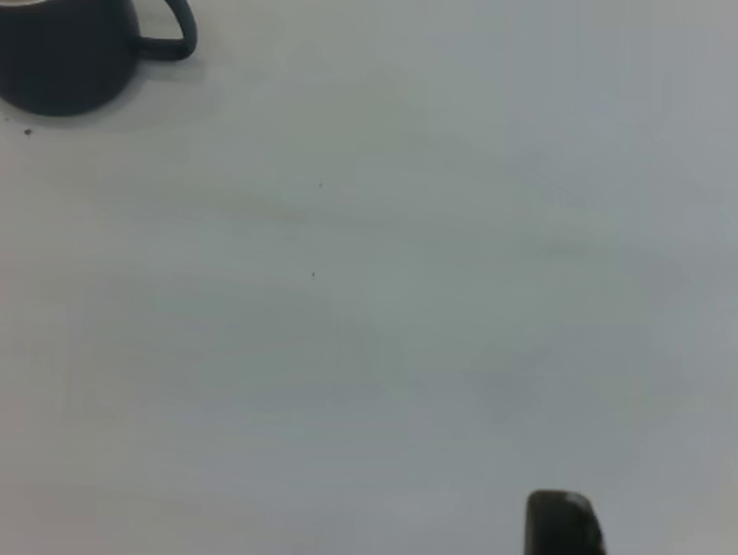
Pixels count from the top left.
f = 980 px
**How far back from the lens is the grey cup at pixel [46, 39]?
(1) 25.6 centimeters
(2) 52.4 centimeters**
2

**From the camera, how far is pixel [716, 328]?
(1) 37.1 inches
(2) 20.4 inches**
2

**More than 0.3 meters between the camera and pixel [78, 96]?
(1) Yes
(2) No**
1

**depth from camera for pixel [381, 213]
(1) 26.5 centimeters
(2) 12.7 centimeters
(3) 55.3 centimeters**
3

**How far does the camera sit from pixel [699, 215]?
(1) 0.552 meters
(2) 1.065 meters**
1

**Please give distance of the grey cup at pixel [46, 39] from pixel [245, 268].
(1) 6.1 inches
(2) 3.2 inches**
1

